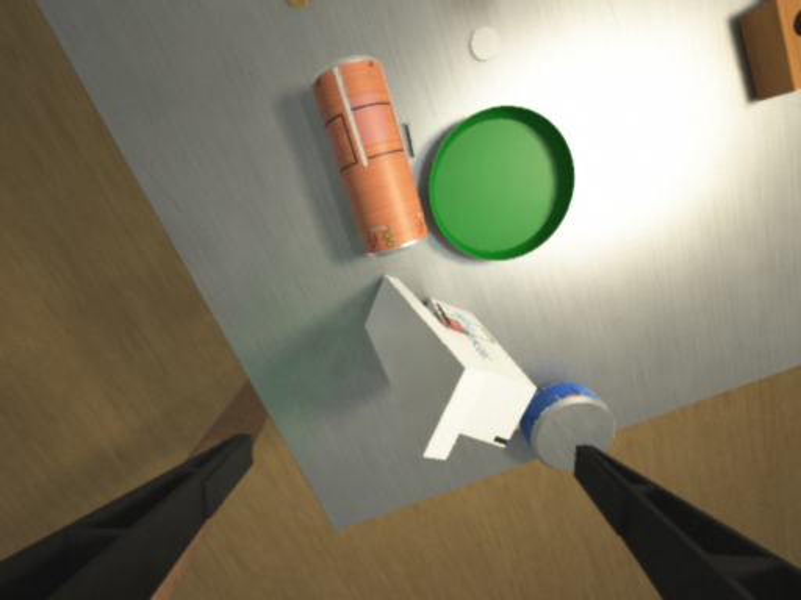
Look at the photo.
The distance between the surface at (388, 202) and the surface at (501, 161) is 11 cm.
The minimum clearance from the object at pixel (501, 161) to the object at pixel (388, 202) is 1 cm.
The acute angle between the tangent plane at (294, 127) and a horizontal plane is 0 degrees.
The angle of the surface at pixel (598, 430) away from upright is 90 degrees.
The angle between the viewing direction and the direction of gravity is 15 degrees.
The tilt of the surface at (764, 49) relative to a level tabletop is 90 degrees.
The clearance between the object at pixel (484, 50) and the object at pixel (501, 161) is 4 cm.
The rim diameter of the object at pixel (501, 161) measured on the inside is 12 cm.
